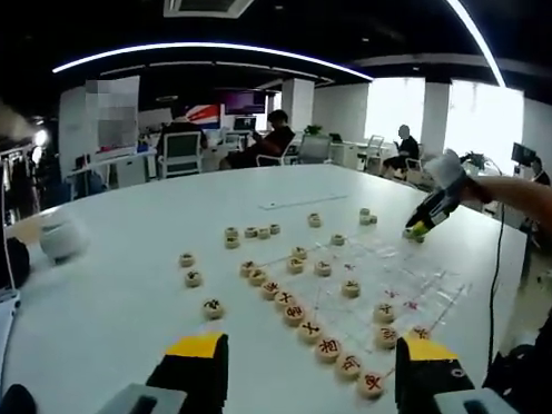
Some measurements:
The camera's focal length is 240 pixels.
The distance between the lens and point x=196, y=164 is 2.68 m.
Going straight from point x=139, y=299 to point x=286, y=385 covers 0.23 m.
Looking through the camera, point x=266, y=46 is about 3.64 m away.
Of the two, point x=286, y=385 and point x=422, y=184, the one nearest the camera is point x=286, y=385.
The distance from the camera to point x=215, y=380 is 0.07 m.
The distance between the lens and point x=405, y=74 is 3.98 m.
